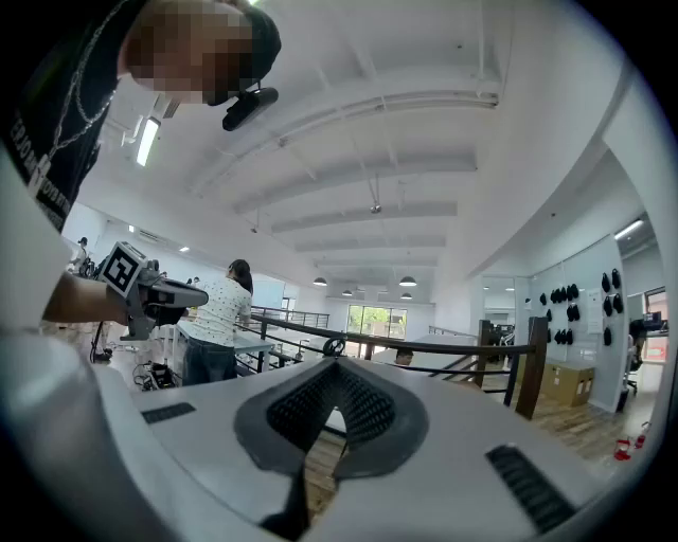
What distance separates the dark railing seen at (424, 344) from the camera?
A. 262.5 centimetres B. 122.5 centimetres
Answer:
B. 122.5 centimetres
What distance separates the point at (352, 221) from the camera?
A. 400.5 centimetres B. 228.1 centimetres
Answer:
A. 400.5 centimetres
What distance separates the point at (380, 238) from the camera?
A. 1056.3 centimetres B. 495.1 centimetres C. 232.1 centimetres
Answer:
B. 495.1 centimetres
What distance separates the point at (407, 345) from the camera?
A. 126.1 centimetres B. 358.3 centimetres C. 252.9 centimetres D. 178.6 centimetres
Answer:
A. 126.1 centimetres
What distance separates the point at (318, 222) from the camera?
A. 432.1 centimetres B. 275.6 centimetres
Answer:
A. 432.1 centimetres
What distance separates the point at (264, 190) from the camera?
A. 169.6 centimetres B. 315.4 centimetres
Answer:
B. 315.4 centimetres
